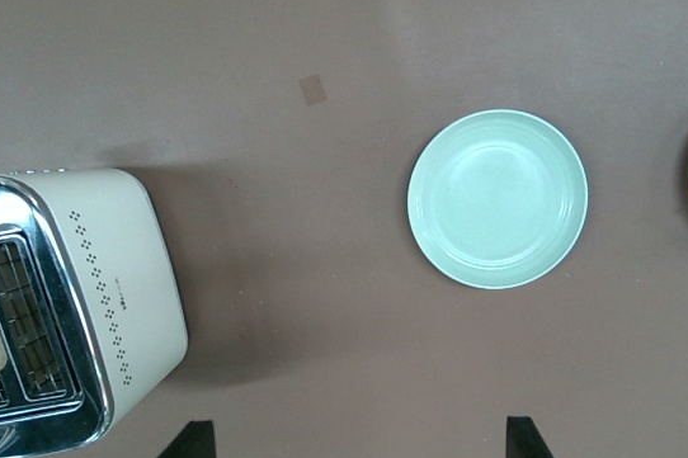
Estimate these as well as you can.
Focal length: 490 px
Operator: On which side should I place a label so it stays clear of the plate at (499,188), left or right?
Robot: left
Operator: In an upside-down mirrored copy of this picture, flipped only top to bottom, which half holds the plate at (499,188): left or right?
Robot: right
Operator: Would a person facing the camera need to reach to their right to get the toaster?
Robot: yes
